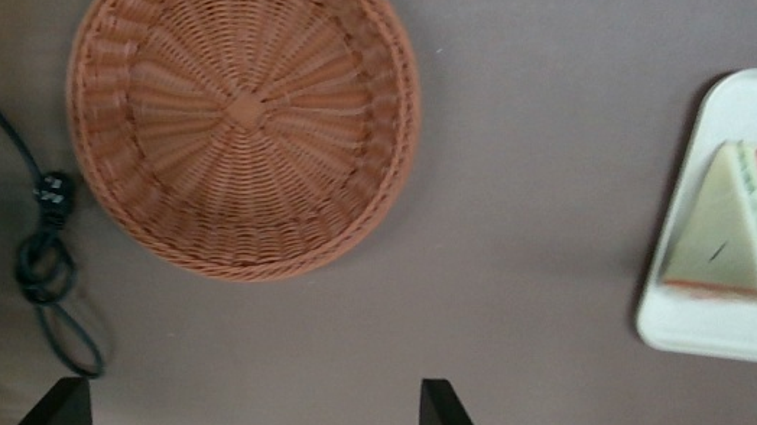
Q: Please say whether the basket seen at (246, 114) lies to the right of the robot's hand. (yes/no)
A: no
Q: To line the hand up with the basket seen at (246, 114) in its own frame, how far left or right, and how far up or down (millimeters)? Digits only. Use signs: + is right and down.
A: -35, -78
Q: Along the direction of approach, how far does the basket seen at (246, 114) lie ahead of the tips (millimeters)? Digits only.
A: 357
